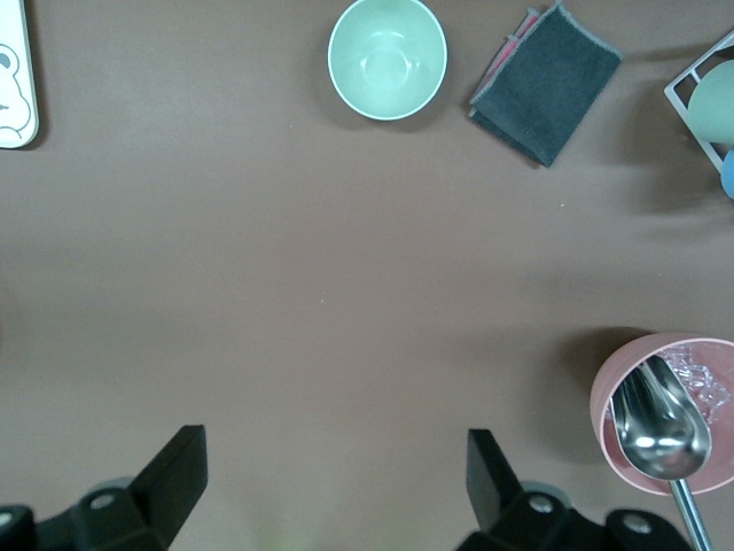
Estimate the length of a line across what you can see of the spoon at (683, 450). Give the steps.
Physical span ≈ 8.2 cm
Endpoints: (648, 475), (708, 434)
Span in pixels = √((708 - 648)² + (475 - 434)²) = 73 px
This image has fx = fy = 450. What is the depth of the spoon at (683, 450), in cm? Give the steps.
Distance = focal length × physical span / span in pixels = 450 × 8.2 / 73 = 50.5 cm
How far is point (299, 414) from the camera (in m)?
0.593
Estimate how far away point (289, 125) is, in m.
0.508
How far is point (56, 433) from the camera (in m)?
0.603
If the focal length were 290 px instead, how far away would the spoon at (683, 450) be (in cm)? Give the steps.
Distance = focal length × physical span / span in pixels = 290 × 8.2 / 73 = 32.6 cm
